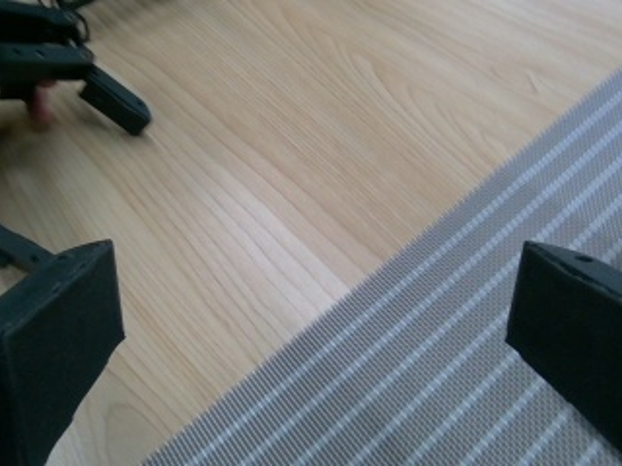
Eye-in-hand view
viewer distance to the spot at x=123, y=253 ... 20.6 cm
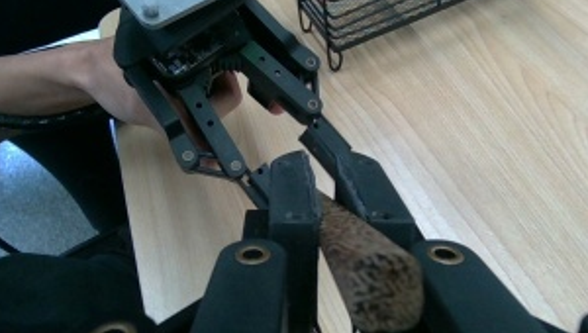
viewer distance to the spot at x=524, y=175 ... 29.3 cm
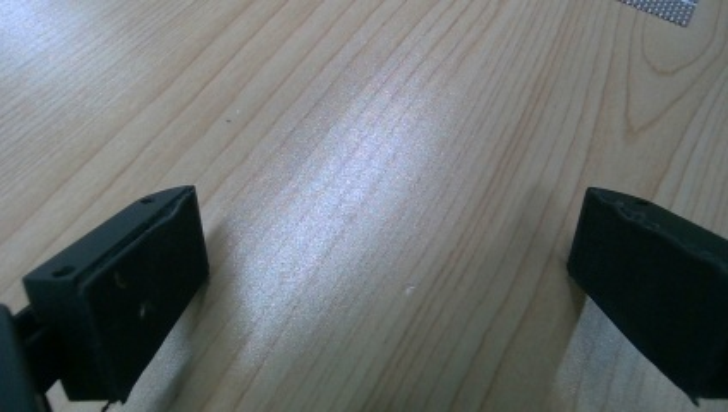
viewer distance to the spot at x=201, y=345 ... 8.9 cm
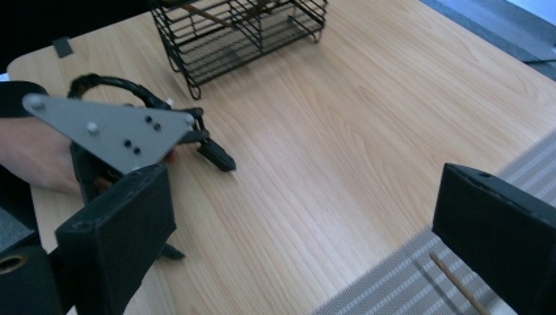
viewer distance to the spot at x=425, y=92 ... 35.9 cm
